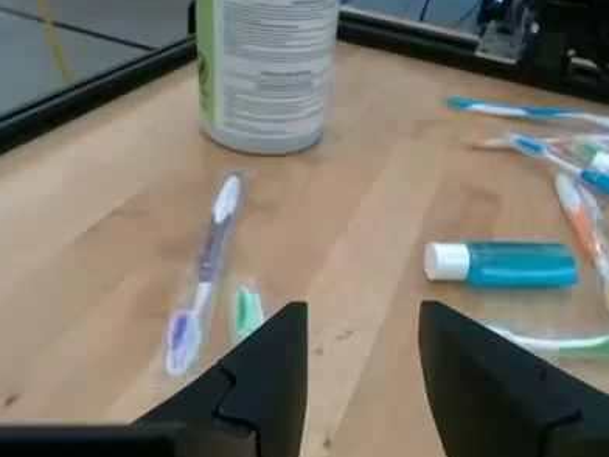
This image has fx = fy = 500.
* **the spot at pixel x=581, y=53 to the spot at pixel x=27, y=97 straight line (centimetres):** 231.8
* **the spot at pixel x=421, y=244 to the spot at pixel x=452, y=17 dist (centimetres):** 390.3
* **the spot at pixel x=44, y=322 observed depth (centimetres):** 25.2
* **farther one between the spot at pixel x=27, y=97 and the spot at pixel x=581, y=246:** spot at pixel x=27, y=97
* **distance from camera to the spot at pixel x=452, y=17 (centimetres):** 374.3
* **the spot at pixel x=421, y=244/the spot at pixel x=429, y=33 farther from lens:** spot at pixel x=429, y=33
